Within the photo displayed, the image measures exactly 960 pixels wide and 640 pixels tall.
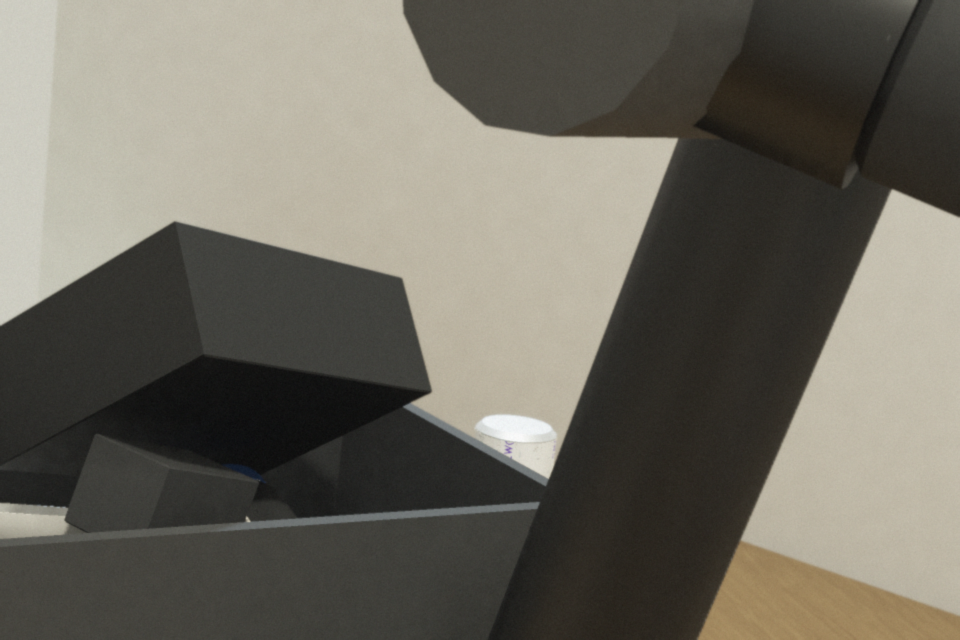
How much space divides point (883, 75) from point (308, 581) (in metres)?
0.432

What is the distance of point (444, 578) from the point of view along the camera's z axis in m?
0.806

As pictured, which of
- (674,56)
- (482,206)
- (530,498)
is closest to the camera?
(674,56)

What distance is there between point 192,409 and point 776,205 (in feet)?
1.252

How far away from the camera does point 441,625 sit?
0.811 metres

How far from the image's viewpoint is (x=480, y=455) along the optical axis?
917 millimetres

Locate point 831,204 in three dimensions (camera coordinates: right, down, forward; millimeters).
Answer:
(110, -36, 540)

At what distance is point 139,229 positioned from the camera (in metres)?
5.859

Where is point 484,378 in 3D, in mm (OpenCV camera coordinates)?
(13, 165, 4890)

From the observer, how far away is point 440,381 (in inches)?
196.89

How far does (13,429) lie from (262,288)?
5.49 inches

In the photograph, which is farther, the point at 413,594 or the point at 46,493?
the point at 46,493

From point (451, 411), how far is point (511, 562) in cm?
416.1

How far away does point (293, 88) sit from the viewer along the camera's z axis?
5317 millimetres

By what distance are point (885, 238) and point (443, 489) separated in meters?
3.254

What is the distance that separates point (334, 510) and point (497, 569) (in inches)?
10.26

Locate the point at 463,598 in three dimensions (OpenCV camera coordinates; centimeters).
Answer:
(-0.8, 13.1, 81.4)

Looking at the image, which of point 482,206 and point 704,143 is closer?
point 704,143

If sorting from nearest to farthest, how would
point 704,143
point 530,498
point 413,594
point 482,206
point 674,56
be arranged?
point 674,56, point 704,143, point 413,594, point 530,498, point 482,206

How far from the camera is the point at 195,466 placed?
821mm

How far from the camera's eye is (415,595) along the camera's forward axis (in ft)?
2.623

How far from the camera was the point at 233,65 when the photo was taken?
5490 millimetres
